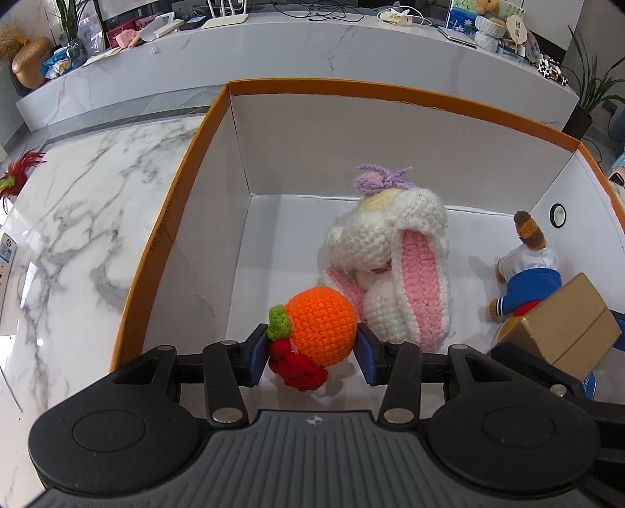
Hey, quick question: would the crocheted orange ball be too wide for the gripper if the fingers open to 7.4 cm? -> No.
i want the crocheted orange ball at column 324, row 318 where the plush toy at column 389, row 253 is. how far left/right, up/down and forward/back in camera terms? Use cm. No need to be exact. Use signs: + is right and up and forward. -> 4, 3, 3
